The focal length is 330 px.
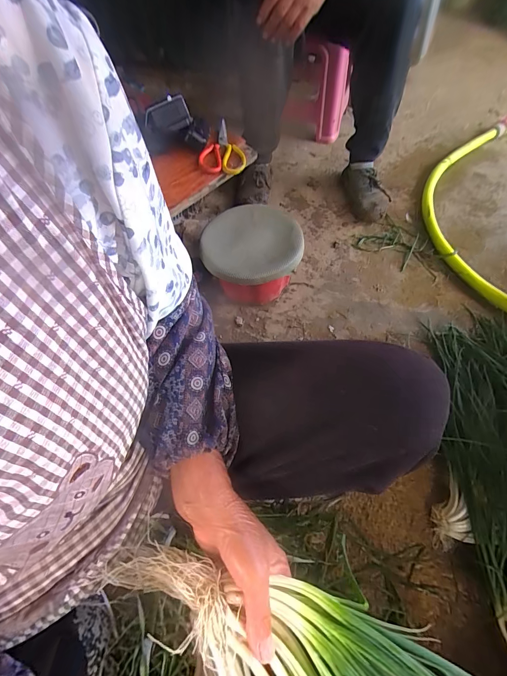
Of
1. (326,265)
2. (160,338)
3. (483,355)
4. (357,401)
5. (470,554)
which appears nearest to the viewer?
(357,401)

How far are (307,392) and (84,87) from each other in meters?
0.246

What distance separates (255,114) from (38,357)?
102.8cm

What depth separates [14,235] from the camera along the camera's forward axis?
0.485 ft

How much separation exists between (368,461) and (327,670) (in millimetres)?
158

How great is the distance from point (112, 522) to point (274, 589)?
0.492 feet

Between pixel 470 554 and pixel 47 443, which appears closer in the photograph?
pixel 47 443

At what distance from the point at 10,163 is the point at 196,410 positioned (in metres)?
0.214

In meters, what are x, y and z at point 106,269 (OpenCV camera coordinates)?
(-0.087, -0.041, 0.195)

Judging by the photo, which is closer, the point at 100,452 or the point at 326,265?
the point at 100,452

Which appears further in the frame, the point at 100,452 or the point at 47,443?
the point at 100,452

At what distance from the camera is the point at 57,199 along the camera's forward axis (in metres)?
0.159

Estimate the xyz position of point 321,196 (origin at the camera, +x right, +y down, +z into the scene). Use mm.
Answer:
(216, -448, 1043)

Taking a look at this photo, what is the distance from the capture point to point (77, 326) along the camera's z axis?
18.6cm

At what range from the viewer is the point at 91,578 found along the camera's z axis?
28.3cm

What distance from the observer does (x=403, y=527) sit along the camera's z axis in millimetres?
589

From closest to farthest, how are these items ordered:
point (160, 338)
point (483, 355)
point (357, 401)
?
point (357, 401), point (160, 338), point (483, 355)

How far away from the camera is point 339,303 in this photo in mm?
849

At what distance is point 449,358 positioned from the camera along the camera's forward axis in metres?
0.752

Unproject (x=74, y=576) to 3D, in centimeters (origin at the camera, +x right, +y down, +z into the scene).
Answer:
(-14.5, 19.3, 26.7)

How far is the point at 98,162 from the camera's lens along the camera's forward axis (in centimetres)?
16.8

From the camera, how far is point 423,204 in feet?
3.293

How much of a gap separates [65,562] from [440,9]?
2.277m
